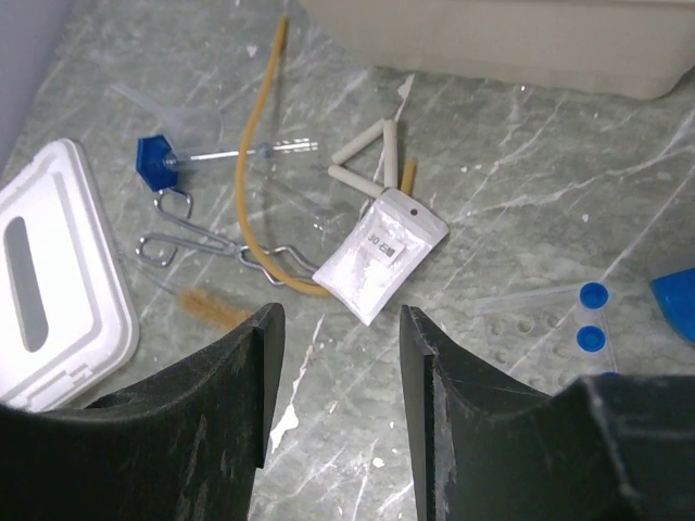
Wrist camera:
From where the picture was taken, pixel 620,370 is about 28.9 centimetres away.
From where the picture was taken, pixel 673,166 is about 30.0 centimetres away.
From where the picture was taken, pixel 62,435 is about 4.5 centimetres away.
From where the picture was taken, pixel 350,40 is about 36.1 centimetres away.
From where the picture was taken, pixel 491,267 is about 33.6 centimetres away.
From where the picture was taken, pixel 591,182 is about 31.9 centimetres away.
